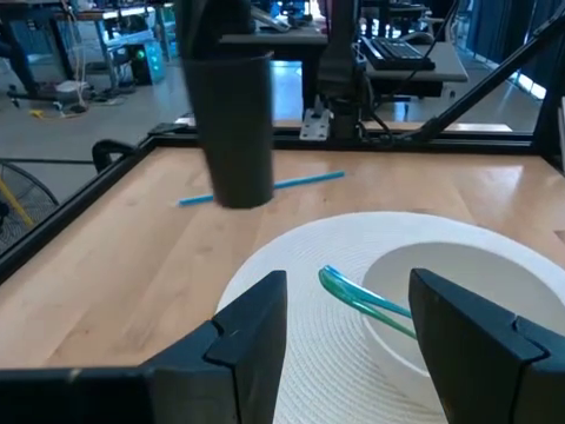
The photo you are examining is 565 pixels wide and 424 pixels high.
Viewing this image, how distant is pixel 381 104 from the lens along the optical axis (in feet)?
3.251

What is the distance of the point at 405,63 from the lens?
0.987 m

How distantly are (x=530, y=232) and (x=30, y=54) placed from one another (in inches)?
195.79

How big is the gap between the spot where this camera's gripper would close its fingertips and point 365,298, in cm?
17.2

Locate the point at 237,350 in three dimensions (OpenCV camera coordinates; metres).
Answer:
(-0.007, 0.023, 0.064)

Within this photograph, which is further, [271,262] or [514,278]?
[271,262]

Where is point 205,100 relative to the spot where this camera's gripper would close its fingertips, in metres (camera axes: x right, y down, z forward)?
(-0.078, -0.108, 0.197)

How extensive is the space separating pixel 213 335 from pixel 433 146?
69.2 cm

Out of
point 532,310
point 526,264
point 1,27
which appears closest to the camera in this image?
point 532,310

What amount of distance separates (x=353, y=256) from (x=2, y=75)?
5940mm

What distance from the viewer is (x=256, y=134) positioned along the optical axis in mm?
326

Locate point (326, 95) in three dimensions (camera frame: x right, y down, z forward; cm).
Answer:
(8.0, -20.8, 68.3)

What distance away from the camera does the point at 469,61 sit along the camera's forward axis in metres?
4.514

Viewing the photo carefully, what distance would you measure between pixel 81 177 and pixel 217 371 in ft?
9.552

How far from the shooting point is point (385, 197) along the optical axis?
0.549 metres

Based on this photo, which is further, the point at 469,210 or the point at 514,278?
the point at 469,210

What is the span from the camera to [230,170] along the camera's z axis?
33.9 centimetres

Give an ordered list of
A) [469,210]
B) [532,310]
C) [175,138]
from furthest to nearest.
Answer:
[175,138] > [469,210] > [532,310]

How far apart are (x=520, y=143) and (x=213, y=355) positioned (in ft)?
2.517

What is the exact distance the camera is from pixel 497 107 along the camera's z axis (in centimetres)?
318.6

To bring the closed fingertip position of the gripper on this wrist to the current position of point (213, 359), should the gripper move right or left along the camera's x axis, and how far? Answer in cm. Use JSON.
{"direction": "left", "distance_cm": 2.9}

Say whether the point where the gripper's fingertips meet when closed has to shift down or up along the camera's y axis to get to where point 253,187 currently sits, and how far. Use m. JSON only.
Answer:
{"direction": "up", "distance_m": 0.042}

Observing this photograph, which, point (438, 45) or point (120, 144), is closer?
point (120, 144)

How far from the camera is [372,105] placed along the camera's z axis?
687mm

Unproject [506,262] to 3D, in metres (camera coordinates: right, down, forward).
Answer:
(0.185, 0.041, 0.300)

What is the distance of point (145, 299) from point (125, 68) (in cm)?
507.7

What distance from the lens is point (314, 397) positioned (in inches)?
11.19
